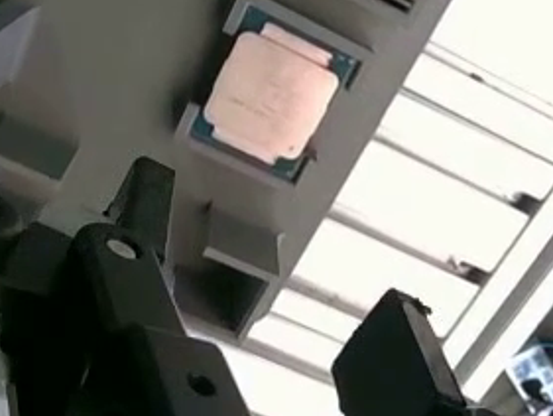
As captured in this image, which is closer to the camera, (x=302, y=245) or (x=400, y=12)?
(x=400, y=12)

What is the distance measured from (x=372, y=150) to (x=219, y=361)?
0.846 ft

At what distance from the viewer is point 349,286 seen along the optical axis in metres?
0.366

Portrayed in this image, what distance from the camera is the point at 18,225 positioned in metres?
0.107

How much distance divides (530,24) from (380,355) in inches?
8.70

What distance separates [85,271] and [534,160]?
0.280m

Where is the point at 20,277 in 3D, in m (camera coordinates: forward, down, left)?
(0.103, 0.009, 0.035)

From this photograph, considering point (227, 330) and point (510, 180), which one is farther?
point (510, 180)

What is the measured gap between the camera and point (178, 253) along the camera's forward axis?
1.139 feet

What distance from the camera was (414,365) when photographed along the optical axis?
0.134m

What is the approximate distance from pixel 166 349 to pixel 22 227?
1.32 inches

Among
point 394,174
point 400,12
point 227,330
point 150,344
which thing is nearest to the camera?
point 150,344

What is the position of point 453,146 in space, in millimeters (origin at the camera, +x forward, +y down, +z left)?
(343, -25, -75)

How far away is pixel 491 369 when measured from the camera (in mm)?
383

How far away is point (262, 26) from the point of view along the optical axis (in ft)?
0.984

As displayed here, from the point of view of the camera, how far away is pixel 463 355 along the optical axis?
385 millimetres

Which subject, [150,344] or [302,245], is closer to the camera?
[150,344]

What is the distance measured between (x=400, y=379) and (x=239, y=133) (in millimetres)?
191

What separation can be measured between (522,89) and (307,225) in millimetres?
104

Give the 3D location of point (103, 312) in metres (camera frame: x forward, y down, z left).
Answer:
(0.095, 0.013, 0.022)

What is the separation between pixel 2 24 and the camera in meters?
0.273

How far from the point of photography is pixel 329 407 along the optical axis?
39.2cm

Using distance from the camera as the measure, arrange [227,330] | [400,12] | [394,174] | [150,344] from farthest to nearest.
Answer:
[394,174]
[227,330]
[400,12]
[150,344]
